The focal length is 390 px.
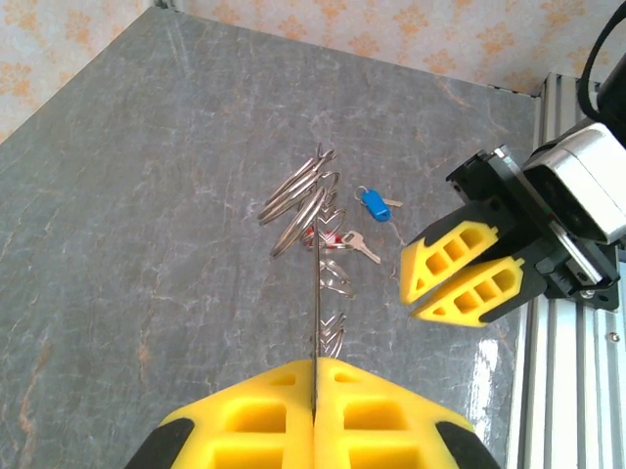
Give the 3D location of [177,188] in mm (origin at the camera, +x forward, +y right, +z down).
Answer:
(498, -169, -61)

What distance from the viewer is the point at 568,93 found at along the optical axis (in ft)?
2.005

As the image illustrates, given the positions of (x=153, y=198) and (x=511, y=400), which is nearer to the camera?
(x=511, y=400)

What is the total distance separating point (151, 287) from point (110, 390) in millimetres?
109

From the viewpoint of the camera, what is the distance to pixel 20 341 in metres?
0.391

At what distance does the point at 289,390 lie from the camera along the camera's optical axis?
7.5 centimetres

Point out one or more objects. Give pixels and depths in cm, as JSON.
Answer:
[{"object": "red-tagged key", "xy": [342, 240], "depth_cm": 46.0}, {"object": "blue-tagged key", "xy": [373, 203], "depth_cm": 48.3}, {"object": "table", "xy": [147, 195], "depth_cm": 49.0}]

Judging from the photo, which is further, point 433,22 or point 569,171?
point 433,22

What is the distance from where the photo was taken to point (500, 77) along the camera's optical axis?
67.2 centimetres

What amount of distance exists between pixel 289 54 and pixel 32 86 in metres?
0.397

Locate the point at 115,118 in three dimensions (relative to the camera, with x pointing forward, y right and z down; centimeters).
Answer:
(56.1, -28.3, -17.2)

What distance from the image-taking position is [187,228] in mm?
466

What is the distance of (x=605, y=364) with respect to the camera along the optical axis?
39.1 centimetres

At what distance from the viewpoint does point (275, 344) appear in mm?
396

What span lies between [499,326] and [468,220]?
10.00 inches

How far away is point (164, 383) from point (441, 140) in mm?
471

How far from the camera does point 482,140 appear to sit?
0.554m
